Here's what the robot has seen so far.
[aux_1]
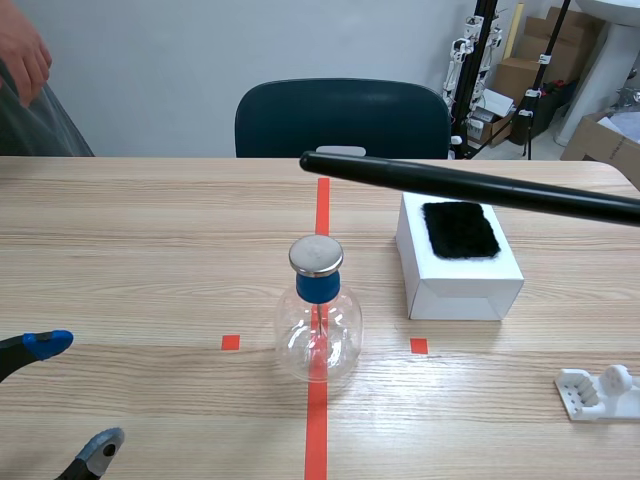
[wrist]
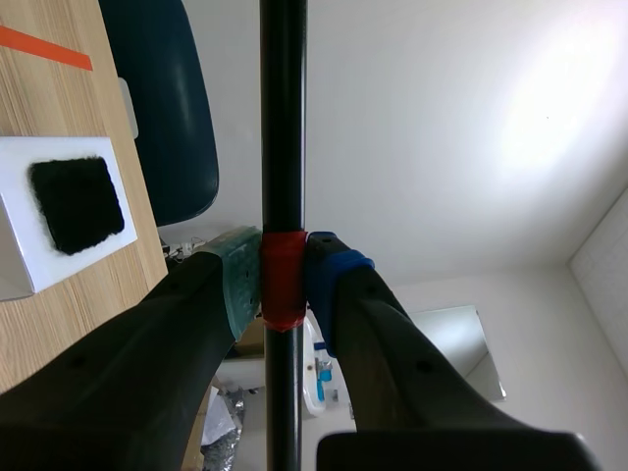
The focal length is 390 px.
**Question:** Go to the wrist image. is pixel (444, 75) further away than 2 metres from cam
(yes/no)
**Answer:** No

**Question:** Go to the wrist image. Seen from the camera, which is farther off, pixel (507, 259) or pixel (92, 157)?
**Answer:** Pixel (507, 259)

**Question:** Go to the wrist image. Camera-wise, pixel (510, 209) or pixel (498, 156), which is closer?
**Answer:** Pixel (498, 156)

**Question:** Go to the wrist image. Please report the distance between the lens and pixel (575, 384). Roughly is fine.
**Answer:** 2.3 metres

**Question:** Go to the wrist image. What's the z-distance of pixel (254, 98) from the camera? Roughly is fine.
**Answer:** 1.4 metres

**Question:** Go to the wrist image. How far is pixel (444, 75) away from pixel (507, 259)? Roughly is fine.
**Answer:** 1.6 metres

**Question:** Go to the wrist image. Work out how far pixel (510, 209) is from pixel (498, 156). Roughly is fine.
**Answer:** 0.5 metres

